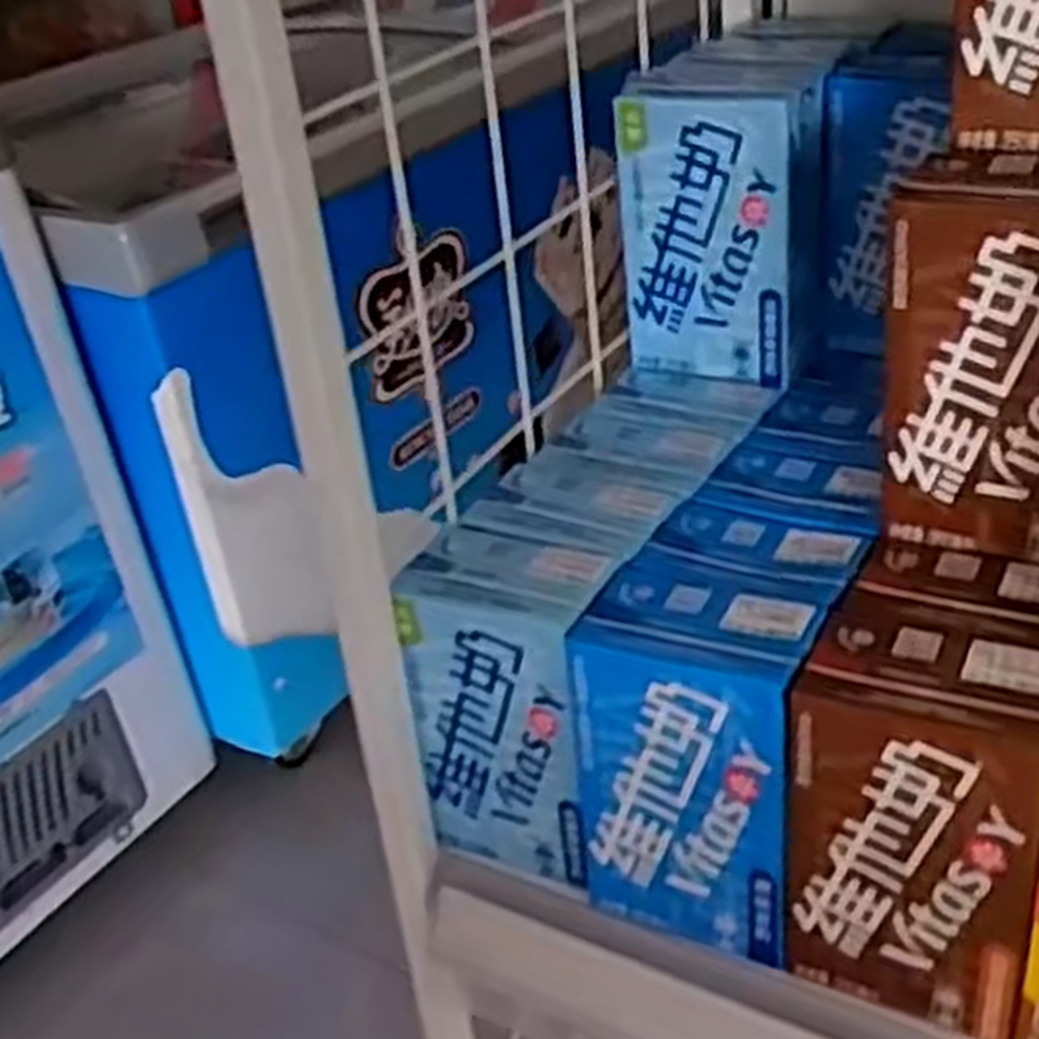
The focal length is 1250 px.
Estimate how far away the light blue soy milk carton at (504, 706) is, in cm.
40.2
